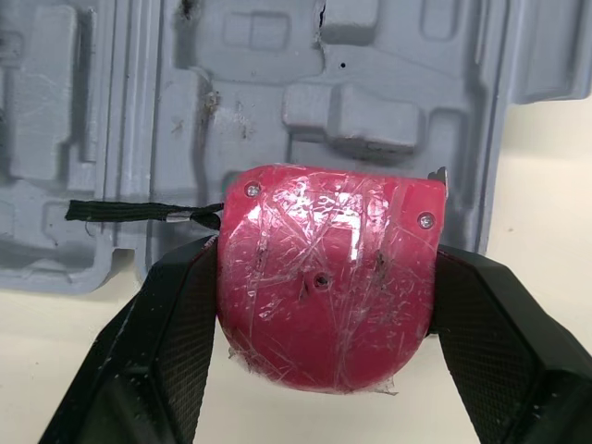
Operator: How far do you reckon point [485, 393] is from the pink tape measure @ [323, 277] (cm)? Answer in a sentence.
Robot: The straight-line distance between point [485, 393] and the pink tape measure @ [323, 277] is 4 centimetres.
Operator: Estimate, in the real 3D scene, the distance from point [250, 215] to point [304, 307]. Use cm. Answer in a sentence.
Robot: The straight-line distance between point [250, 215] and point [304, 307] is 3 centimetres.
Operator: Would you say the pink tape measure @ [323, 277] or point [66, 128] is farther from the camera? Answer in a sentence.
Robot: Of the pink tape measure @ [323, 277] and point [66, 128], the one with the larger depth is point [66, 128].
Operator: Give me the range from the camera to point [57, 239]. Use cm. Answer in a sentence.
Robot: In camera coordinates, point [57, 239] has a depth of 14 centimetres.
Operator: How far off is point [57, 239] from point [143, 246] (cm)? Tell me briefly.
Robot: Straight-line distance, point [143, 246] to point [57, 239]: 4 centimetres.
